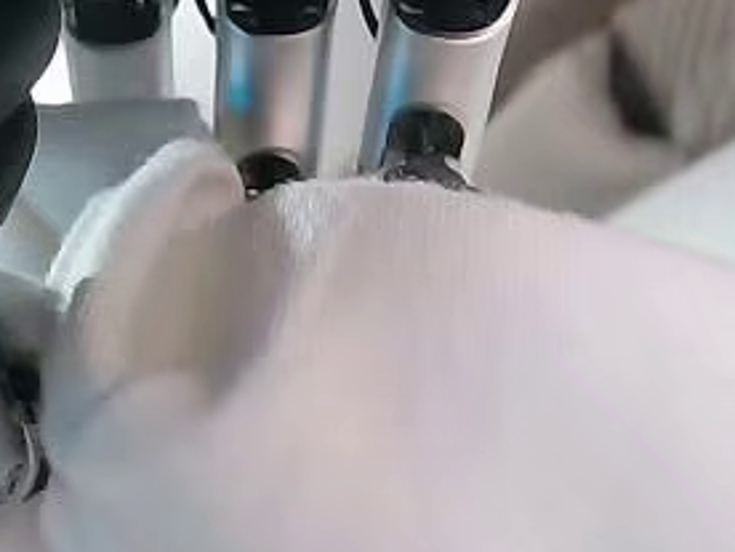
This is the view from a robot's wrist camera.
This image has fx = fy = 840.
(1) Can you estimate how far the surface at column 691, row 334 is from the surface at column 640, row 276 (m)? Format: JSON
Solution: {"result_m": 0.008}
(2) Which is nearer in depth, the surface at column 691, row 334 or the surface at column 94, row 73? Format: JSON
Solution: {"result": "surface at column 691, row 334"}
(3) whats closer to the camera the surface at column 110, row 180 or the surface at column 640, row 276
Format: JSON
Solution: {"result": "surface at column 640, row 276"}
